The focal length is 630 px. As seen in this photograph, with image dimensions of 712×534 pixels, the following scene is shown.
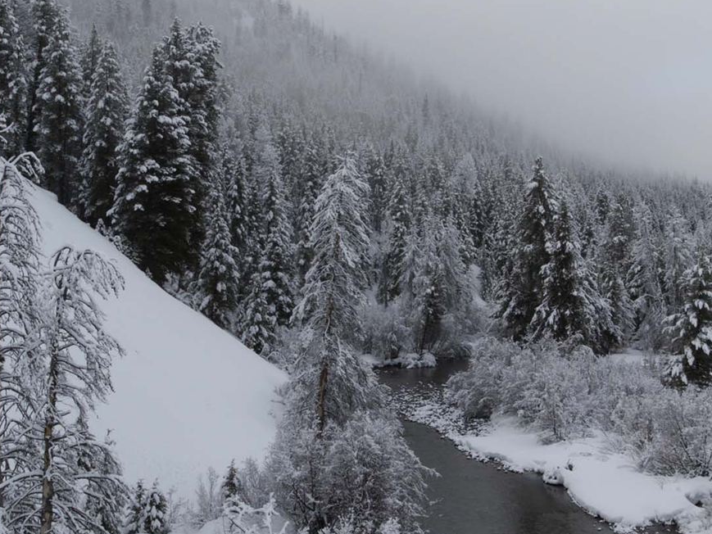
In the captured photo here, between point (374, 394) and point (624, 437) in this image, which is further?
point (624, 437)

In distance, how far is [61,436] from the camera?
27.2 ft

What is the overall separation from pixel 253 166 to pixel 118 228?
41.9 metres

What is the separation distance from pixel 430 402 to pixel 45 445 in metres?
35.7

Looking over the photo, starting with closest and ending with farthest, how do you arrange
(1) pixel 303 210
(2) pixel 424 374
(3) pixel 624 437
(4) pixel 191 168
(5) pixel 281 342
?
(3) pixel 624 437, (4) pixel 191 168, (5) pixel 281 342, (2) pixel 424 374, (1) pixel 303 210

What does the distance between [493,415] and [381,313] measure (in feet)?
79.2

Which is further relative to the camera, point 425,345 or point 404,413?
point 425,345

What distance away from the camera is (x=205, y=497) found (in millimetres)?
17857

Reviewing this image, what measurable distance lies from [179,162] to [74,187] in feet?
40.8

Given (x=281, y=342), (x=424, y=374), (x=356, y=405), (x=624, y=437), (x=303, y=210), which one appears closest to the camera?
(x=356, y=405)

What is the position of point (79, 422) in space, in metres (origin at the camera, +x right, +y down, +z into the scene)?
(-3.98, 2.24, 8.97)

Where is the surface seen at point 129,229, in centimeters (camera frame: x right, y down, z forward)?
(-1293, -212, 3566)

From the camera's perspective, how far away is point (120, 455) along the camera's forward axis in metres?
18.2

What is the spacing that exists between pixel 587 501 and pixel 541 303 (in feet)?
59.2

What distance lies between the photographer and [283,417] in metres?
23.5

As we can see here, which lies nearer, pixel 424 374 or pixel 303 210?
pixel 424 374

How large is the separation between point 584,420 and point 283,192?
118ft

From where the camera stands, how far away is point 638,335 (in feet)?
200

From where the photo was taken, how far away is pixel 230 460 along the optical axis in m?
21.3

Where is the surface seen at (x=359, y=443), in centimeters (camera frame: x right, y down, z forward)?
(9, 501, 1775)

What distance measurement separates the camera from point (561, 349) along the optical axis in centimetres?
3889

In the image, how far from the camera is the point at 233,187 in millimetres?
48259

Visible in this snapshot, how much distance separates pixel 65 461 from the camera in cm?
888
